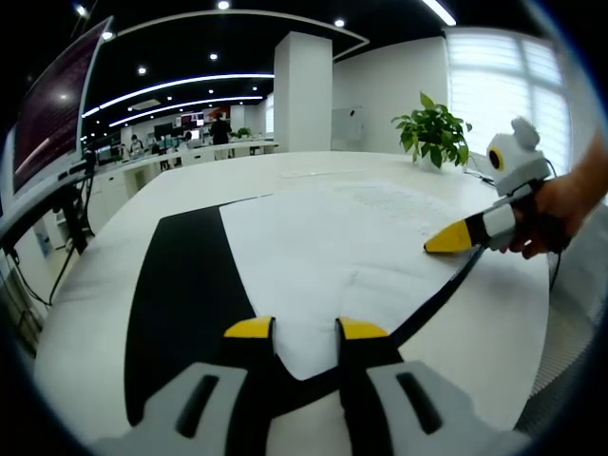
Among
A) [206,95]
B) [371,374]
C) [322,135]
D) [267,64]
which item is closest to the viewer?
[371,374]

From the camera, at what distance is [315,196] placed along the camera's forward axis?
333 millimetres

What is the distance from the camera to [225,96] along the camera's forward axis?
5.33 m

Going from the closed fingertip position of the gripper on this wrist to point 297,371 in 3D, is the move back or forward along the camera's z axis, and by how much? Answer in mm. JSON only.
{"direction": "back", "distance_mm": 26}

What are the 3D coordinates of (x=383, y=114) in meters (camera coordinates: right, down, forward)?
(1.228, -1.787, 2.628)

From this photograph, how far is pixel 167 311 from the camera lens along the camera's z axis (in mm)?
120

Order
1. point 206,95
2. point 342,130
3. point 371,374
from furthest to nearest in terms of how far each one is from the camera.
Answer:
point 206,95 > point 342,130 > point 371,374

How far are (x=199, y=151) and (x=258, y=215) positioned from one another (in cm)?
215.9

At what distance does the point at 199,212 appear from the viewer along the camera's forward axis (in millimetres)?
295

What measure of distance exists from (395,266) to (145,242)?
0.30m

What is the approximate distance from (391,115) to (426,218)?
9.948 feet

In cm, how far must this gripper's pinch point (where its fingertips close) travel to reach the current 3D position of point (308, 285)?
3.9

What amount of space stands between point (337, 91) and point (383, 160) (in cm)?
344.4

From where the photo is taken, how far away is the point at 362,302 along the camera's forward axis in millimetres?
134

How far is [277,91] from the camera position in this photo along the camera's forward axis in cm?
259.4

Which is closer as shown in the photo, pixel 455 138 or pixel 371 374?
pixel 371 374

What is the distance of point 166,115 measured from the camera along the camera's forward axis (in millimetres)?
4897

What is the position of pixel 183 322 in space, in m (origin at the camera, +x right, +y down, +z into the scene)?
(-0.088, 0.069, 0.113)

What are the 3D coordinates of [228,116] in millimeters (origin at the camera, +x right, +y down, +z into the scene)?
(-2731, -3932, 5915)

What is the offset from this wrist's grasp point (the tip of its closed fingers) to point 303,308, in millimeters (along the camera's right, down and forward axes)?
(-5, -2, 17)

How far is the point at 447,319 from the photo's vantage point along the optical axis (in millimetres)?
113

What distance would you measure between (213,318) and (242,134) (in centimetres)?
590.2

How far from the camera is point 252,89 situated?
5.50 m

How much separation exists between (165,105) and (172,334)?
24.172 feet

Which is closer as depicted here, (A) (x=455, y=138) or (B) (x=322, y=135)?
(A) (x=455, y=138)

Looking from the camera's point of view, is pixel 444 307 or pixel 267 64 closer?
pixel 444 307

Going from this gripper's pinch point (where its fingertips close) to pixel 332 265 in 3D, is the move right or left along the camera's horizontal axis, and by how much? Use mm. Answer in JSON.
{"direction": "right", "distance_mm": 21}
